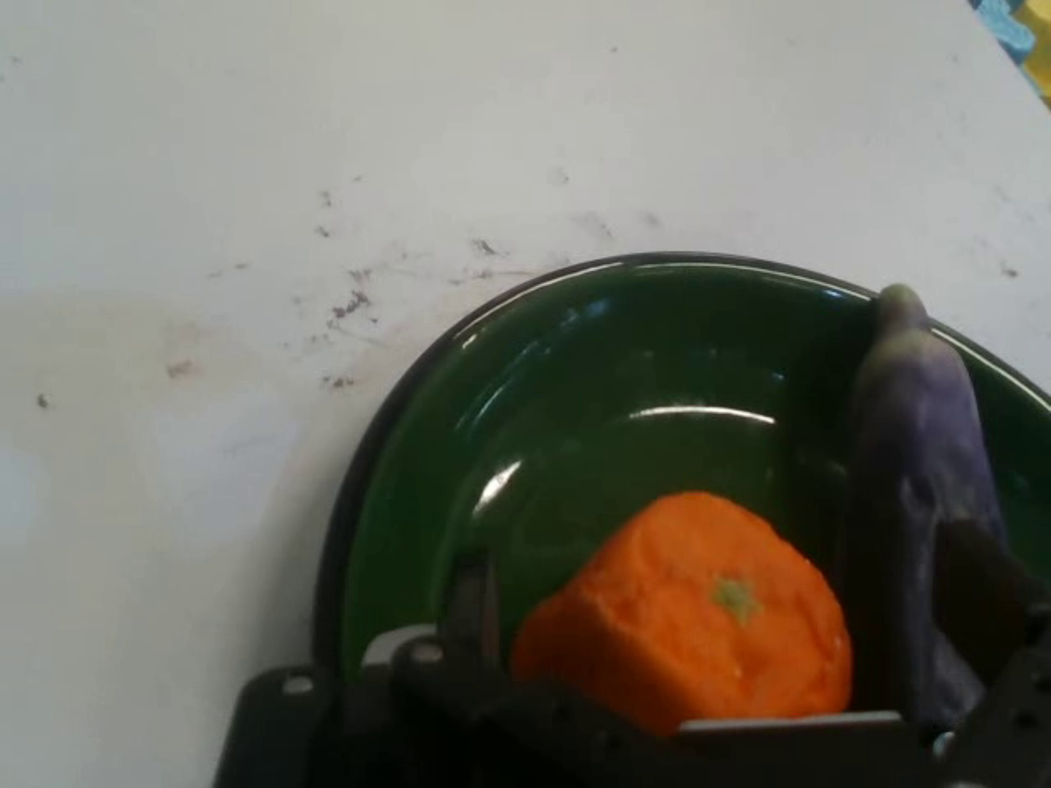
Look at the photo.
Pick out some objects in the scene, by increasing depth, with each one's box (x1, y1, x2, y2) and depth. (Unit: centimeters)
- orange toy vegetable: [511, 492, 851, 734], 18.0 cm
- purple toy eggplant: [836, 284, 1007, 727], 23.3 cm
- green bowl: [315, 254, 1051, 676], 25.5 cm

